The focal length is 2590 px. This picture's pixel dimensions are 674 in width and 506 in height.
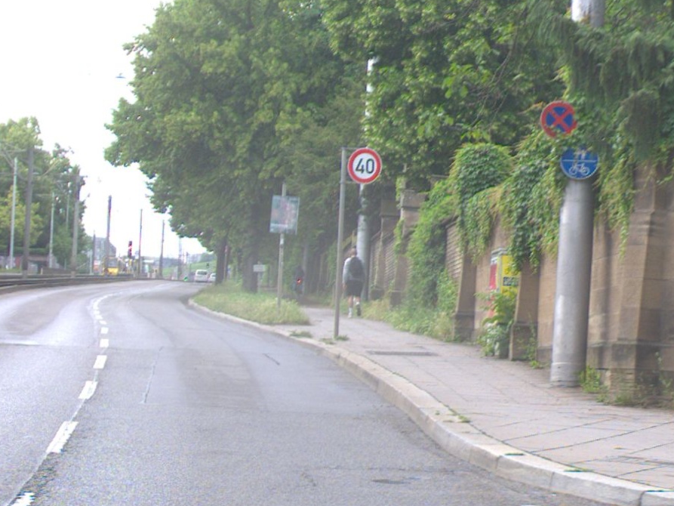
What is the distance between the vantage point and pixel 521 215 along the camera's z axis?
3951cm

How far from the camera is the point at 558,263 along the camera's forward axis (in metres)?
34.0

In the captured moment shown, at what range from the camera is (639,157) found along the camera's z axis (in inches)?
1008

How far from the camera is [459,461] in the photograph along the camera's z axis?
19017 mm

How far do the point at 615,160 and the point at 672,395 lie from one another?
359 cm

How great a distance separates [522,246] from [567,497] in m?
23.3

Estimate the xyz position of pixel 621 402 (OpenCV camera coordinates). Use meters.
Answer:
(2.80, 1.46, 25.32)

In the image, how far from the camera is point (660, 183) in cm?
2557

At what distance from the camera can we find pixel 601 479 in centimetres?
1683

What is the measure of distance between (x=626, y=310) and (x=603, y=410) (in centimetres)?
490

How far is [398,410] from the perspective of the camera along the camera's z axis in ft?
80.4

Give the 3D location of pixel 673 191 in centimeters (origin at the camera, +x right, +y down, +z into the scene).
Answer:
(330, -60, 2527)

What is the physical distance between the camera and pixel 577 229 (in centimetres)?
3178

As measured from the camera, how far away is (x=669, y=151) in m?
25.0

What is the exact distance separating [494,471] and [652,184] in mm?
7685

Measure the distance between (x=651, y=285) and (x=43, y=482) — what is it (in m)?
10.4

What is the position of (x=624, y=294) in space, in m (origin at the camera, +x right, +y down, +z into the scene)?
(3.16, 0.45, 28.30)

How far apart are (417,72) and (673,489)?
4959cm
